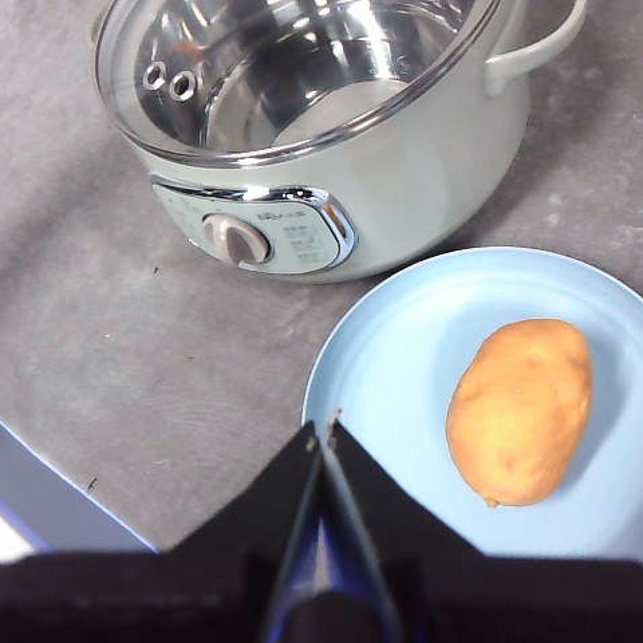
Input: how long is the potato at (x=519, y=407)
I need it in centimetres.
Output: 9.1
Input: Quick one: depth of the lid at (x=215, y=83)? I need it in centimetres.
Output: 41.1
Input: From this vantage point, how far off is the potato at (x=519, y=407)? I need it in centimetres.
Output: 27.1
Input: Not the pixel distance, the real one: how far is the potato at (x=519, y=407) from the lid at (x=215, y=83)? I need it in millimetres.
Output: 292
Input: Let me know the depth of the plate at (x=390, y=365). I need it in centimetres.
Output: 35.9
